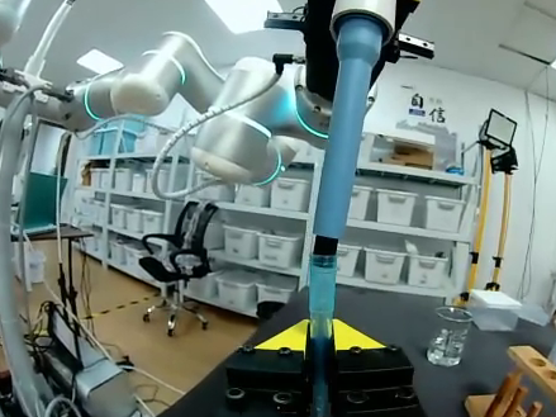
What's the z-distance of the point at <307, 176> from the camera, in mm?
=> 2266mm
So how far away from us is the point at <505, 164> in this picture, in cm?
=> 145.4cm
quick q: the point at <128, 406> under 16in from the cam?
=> No
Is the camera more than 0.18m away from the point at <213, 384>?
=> Yes
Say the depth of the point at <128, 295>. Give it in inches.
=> 85.6in
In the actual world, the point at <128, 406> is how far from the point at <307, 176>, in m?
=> 2.051m
